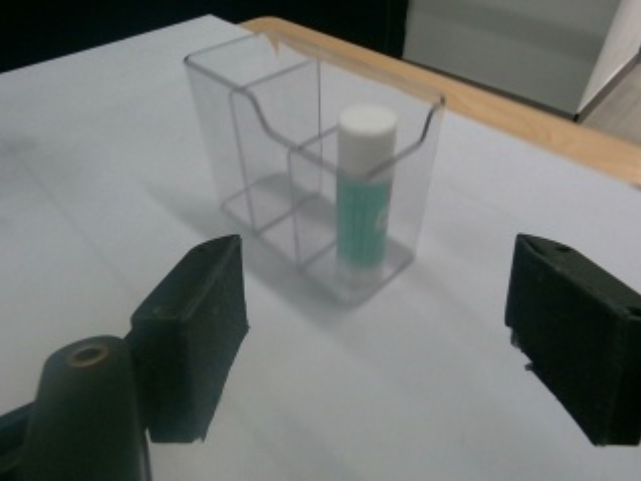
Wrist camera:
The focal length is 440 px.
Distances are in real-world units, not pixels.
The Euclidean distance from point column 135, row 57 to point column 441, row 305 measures 44 cm.
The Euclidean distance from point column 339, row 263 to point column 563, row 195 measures 18 cm.
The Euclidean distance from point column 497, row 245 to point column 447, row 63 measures 170 cm.
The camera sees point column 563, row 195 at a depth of 30 cm.
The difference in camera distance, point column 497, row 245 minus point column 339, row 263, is 4 cm.
